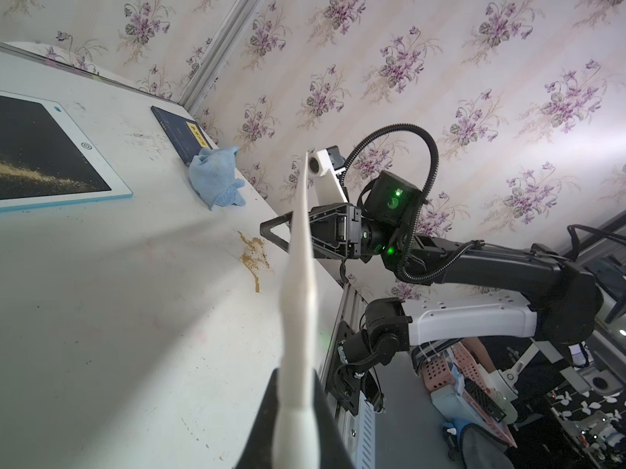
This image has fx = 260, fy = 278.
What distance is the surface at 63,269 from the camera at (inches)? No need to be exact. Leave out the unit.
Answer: 10
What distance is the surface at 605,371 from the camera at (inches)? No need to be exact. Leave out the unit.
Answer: 25
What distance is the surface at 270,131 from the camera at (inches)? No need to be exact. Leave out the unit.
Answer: 32
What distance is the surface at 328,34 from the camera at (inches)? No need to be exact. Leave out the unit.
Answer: 28
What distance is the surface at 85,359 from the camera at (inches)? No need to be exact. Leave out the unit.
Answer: 9
